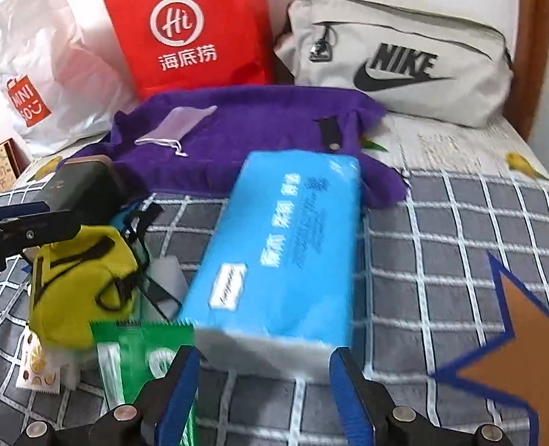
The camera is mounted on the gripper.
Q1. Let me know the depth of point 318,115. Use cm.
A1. Roughly 39.7 centimeters

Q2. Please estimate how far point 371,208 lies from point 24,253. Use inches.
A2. Roughly 13.7 inches

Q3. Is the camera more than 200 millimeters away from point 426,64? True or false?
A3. True

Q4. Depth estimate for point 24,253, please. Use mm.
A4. Roughly 246 millimeters

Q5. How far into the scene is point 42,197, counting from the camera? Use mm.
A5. Roughly 254 millimeters

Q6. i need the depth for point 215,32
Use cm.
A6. Roughly 39.3 centimeters

